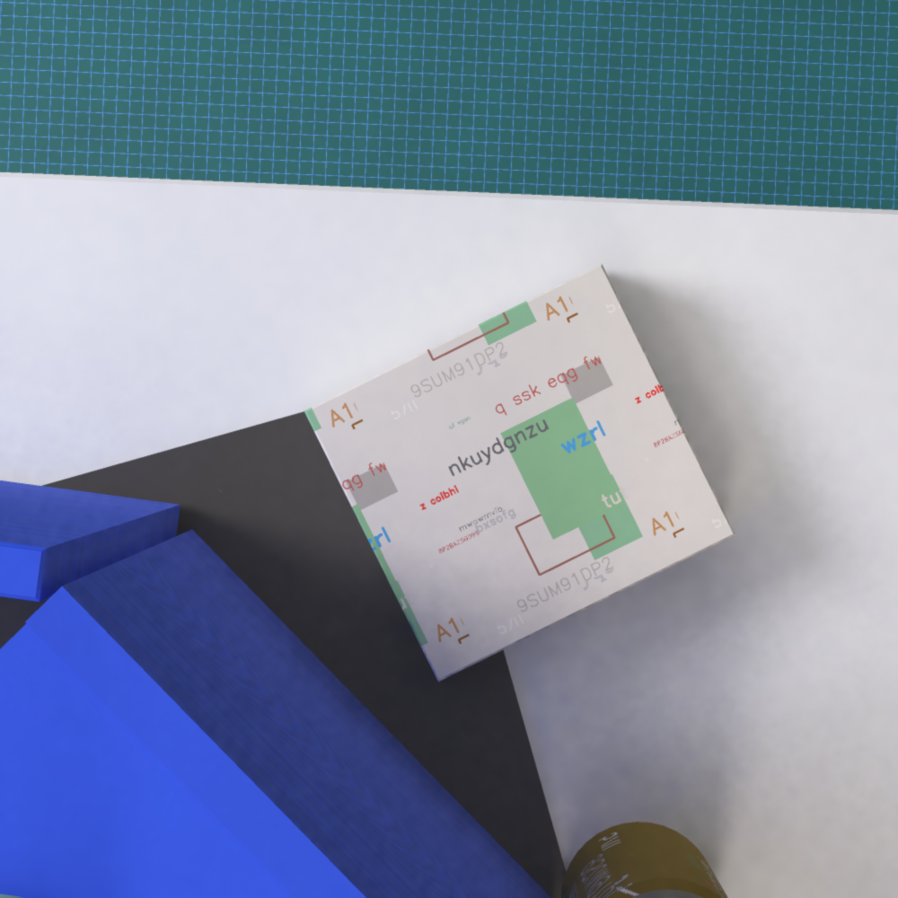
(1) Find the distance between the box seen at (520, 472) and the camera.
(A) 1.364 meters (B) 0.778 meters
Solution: (B)
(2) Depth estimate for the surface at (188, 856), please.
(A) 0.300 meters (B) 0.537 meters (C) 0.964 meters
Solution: (B)
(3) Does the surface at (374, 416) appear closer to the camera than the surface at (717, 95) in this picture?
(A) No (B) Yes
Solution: (B)
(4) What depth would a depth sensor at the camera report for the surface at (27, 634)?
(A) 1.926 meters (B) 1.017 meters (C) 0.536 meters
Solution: (C)
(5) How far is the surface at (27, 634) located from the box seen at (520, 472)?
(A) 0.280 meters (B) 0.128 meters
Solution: (A)
